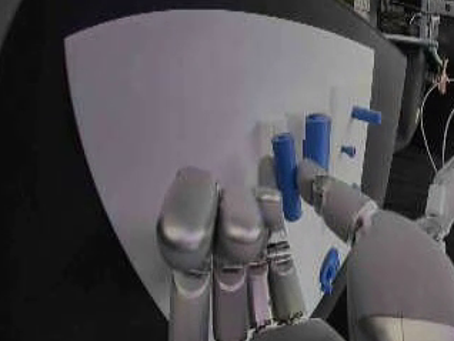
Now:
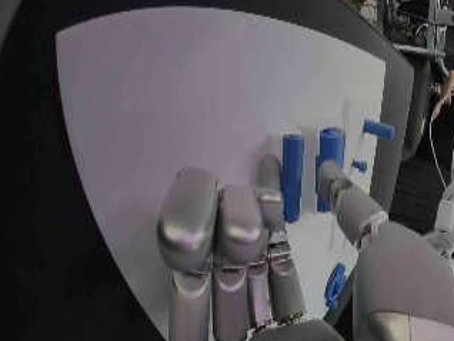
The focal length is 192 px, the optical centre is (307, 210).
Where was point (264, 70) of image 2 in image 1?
[257, 64]
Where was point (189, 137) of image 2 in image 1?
[189, 128]
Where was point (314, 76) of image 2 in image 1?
[304, 68]
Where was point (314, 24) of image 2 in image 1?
[304, 19]
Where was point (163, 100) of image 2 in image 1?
[166, 95]
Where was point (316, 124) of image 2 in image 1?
[303, 111]
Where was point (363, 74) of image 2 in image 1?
[352, 64]
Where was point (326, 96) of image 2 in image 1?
[315, 86]
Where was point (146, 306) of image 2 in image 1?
[150, 285]
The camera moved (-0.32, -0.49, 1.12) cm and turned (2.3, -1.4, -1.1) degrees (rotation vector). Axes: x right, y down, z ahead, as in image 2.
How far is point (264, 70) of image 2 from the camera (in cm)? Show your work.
Same point in image 1: (257, 64)
Lens distortion: too large to triangulate
Estimated depth ≈ 11.0 cm
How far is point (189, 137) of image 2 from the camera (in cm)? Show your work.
Same point in image 1: (189, 128)
Lens distortion: too large to triangulate
Estimated depth ≈ 8.6 cm
